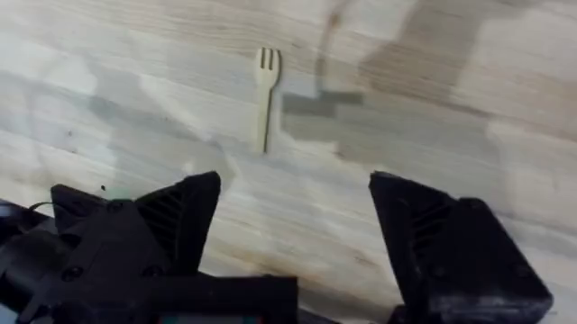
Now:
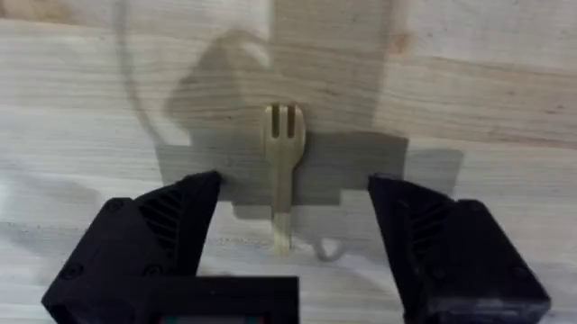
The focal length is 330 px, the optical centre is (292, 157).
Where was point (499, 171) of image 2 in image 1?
[396, 114]
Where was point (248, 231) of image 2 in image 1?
[240, 132]
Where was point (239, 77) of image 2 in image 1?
[247, 29]
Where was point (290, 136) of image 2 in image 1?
[270, 68]
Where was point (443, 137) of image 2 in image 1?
[359, 84]
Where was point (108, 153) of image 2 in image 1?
[172, 65]
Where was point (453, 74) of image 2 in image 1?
[364, 43]
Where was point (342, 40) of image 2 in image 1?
[302, 14]
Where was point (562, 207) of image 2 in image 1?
[440, 150]
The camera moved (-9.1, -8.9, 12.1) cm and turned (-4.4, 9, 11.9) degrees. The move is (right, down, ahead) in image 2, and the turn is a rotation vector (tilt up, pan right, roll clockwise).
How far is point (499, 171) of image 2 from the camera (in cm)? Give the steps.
In image 1: (396, 114)
Lens distortion: small
Without the rotation = (396, 114) rotated by (4.4, -9, -11.9) degrees = (329, 75)
Parallax in x = 329 - 499 = -170 px
Pixels from centre = 329 - 292 = 37 px
Depth = (focal length * move right - pixels from centre * move ahead) / parallax = (330 * (-9.1) - 37 * 12.1) / (-170) = (-3003 - 447.7) / (-170) = -3450.7 / (-170) = 20.3 cm
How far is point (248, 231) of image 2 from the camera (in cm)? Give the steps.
In image 1: (240, 132)
Lens distortion: small
Without the rotation = (240, 132) rotated by (4.4, -9, -11.9) degrees = (178, 122)
Parallax in y = 122 - 231 = -109 px
Pixels from centre = 122 - 157 = -35 px
Depth = (focal length * move down - pixels from centre * move ahead) / parallax = (330 * (-8.9) - (-35) * 12.1) / (-109) = (-2937 - (-423.5)) / (-109) = -2513.5 / (-109) = 23.1 cm
